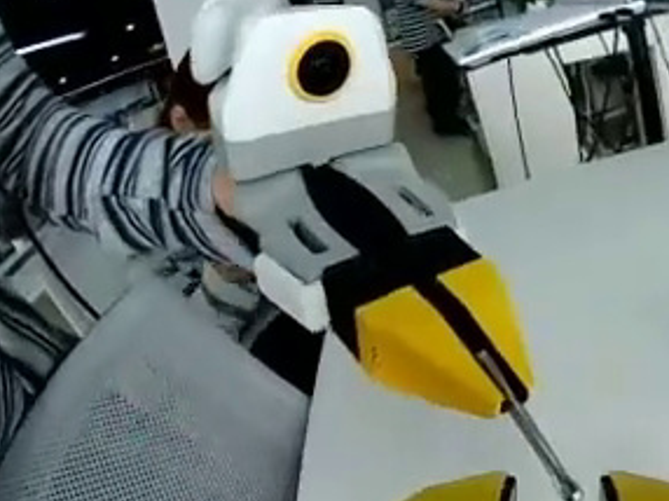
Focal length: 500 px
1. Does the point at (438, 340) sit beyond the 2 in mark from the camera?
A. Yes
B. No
A
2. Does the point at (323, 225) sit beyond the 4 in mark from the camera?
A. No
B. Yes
B
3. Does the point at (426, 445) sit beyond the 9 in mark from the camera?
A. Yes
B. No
A
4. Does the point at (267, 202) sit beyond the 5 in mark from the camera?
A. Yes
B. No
A
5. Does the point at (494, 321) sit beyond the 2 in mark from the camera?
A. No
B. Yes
B
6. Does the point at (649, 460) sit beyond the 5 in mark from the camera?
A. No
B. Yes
B
